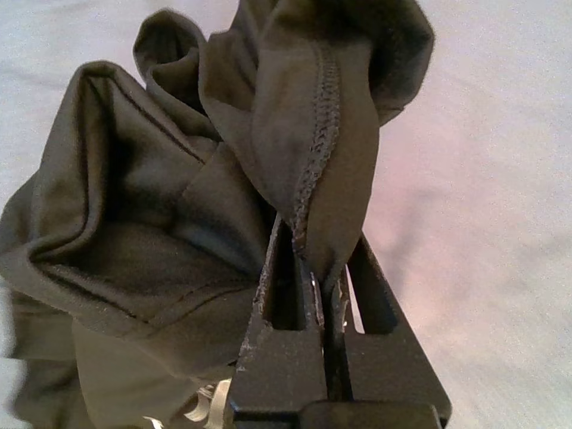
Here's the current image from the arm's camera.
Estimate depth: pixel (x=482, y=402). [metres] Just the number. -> 0.389
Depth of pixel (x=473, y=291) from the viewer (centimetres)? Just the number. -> 39.0
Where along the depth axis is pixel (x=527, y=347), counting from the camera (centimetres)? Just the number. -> 39.9
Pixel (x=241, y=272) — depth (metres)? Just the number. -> 0.147
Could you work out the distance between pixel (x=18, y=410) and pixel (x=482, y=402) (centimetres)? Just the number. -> 43.5
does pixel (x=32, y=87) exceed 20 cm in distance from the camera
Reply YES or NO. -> YES.
